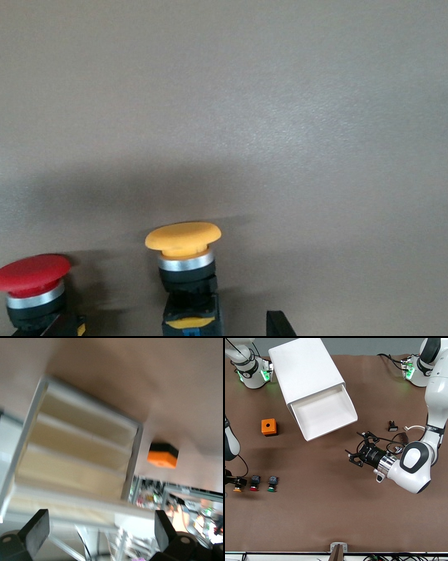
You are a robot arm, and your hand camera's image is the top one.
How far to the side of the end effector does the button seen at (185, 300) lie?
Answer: 7 millimetres to the right
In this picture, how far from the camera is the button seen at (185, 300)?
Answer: ~164 millimetres
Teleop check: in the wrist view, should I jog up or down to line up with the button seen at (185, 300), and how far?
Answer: 9 millimetres up
